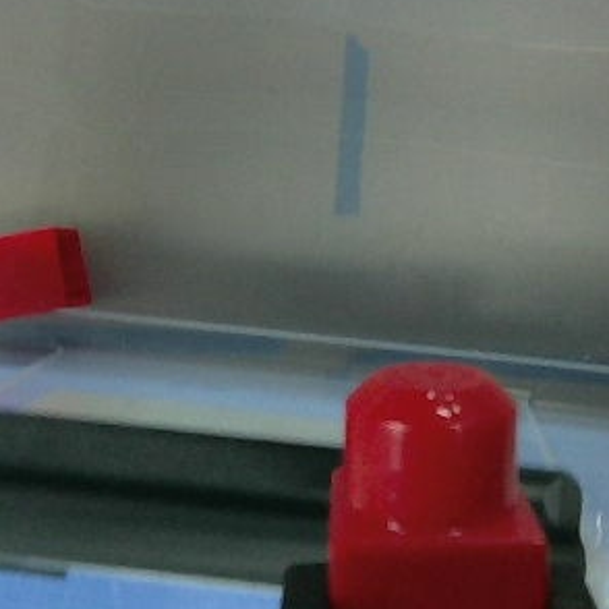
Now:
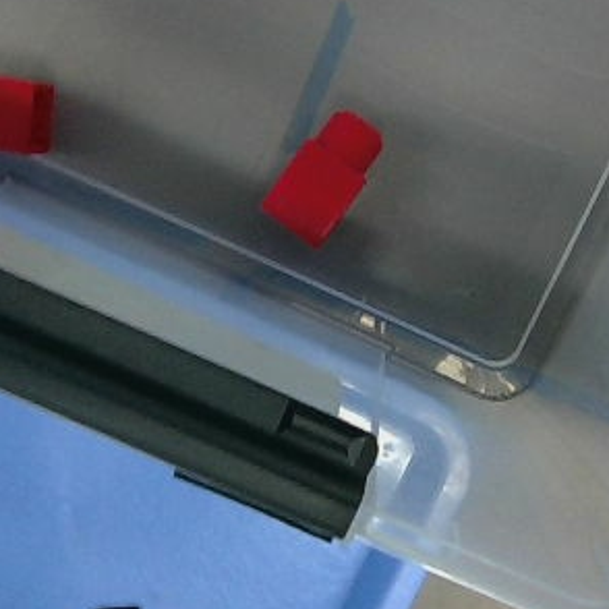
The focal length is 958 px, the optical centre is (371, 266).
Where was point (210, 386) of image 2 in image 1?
hidden
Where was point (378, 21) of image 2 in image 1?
[394, 45]
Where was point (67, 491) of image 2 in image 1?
out of view
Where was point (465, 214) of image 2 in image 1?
[560, 217]
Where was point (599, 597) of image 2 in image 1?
out of view
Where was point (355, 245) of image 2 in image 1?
[451, 292]
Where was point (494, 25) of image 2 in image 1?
[519, 6]
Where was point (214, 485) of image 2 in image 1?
hidden
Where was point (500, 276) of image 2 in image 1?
out of view
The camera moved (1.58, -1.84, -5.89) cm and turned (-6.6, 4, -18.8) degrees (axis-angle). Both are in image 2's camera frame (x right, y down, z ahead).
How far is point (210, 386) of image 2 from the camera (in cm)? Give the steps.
Match in image 1: hidden, so can't triangulate
Depth by eye ≈ 29.0 cm
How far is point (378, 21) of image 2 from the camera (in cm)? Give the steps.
Match in image 1: (394, 45)
Lens distortion: small
With the camera's turn undone = (394, 45) rotated by (6.6, -4, 18.8) degrees = (418, -63)
Disparity in y = -63 − 21 = -84 px
Pixels from centre = -63 − 266 = -329 px
Depth = (focal length × move down − pixels from centre × move ahead) ÷ disparity = (958 × (-1.84) − (-329) × (-5.89)) ÷ (-84) = (-1762.72 − 1937.81) ÷ (-84) = -3700.53 ÷ (-84) = 44.1 cm
